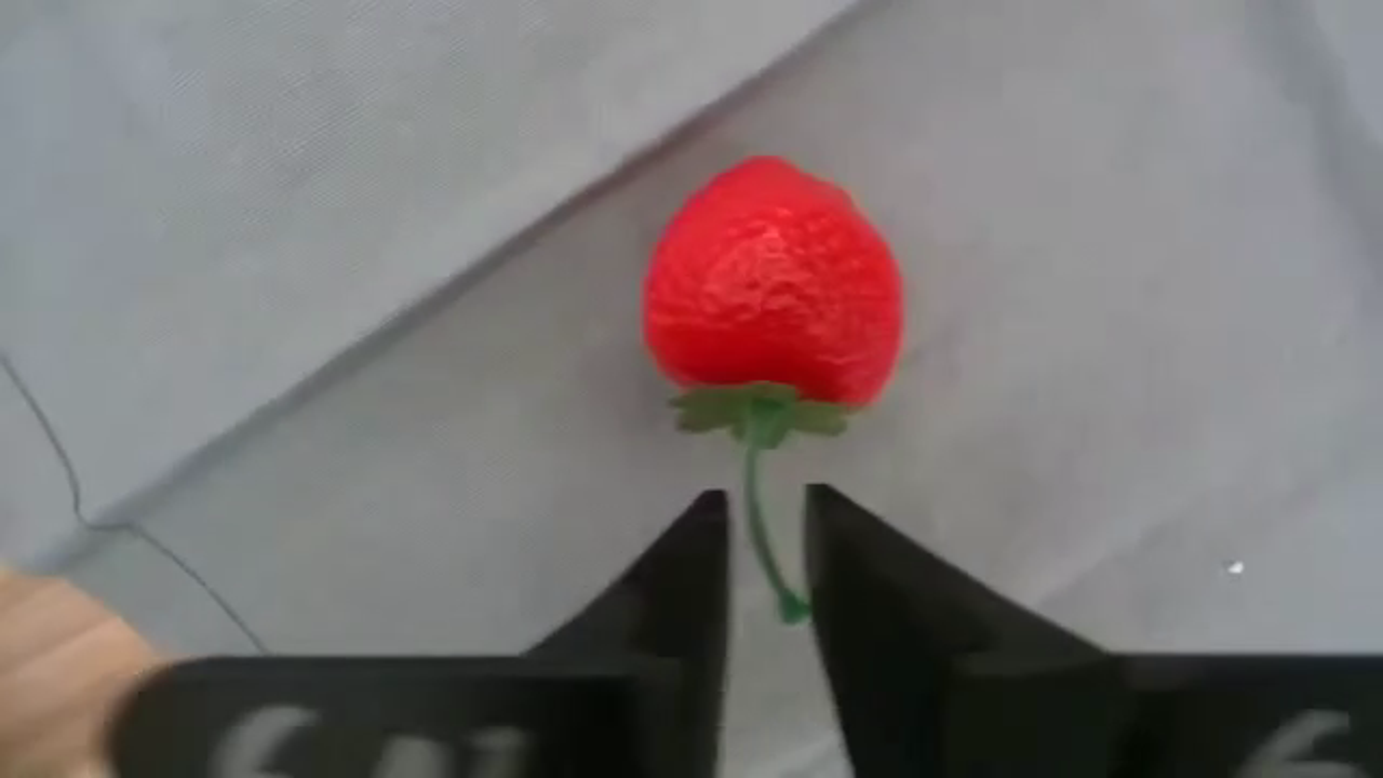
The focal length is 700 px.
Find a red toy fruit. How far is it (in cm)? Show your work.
Location: (774, 284)
Edges: (648, 342), (848, 413)
Apparent span = sqrt((848 - 648)**2 + (413 - 342)**2) = 212 px
Actual span ~ 2.9 cm
Distance = focal length * actual span / apparent span = 700 * 2.9 / 212 = 9.6 cm
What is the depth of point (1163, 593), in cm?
13.9
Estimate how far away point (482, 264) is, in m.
0.120
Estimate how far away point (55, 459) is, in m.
0.117
